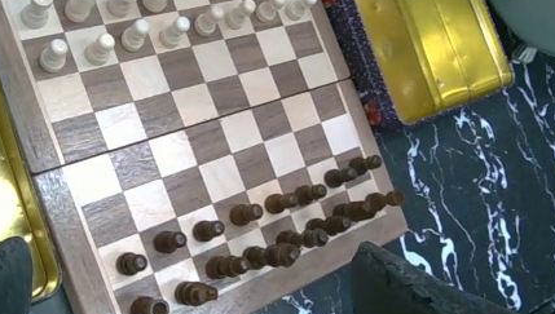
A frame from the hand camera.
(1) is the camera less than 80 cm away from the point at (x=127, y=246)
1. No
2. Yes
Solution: 2.
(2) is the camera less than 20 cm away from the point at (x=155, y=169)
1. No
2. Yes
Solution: 1.
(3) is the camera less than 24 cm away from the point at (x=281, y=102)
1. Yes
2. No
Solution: 2.
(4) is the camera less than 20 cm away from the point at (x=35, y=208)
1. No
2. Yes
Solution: 1.
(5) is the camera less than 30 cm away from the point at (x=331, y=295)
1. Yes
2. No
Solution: 2.
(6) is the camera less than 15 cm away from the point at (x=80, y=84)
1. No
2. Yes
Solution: 1.
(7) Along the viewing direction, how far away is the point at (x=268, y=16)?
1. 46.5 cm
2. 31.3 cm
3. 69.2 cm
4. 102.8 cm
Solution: 1.
